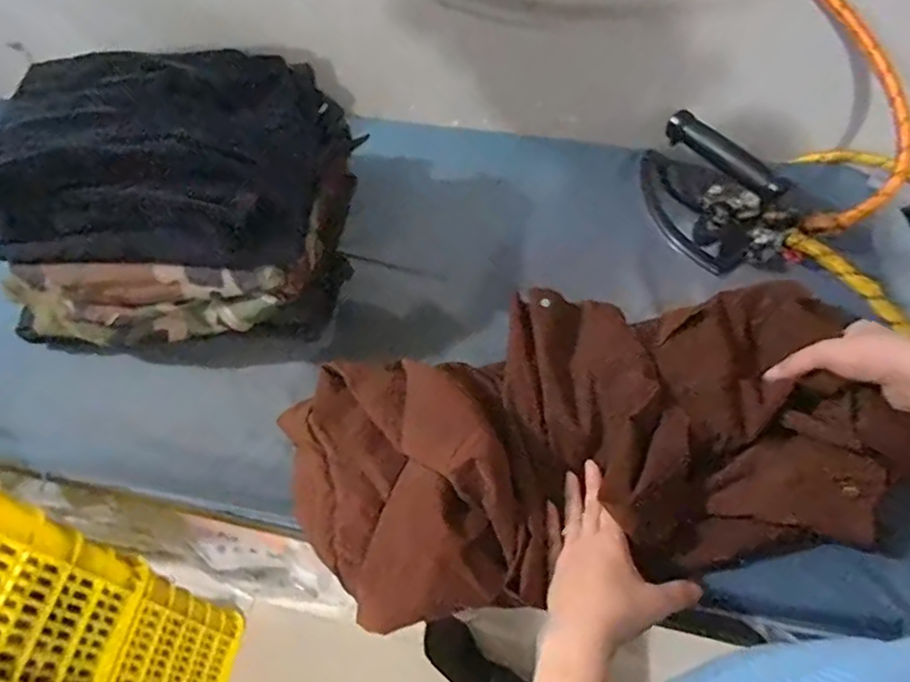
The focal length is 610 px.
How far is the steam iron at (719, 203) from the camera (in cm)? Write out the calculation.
Opposite edges: (640, 163), (784, 261)
Actual size parallel to the image plane ≈ 20.9 cm
Size in pixels = √((784 - 640)² + (261 - 163)²) = 174 px
Depth = focal length · actual size / size in pixels = 610 · 20.9 / 174 = 73.3 cm
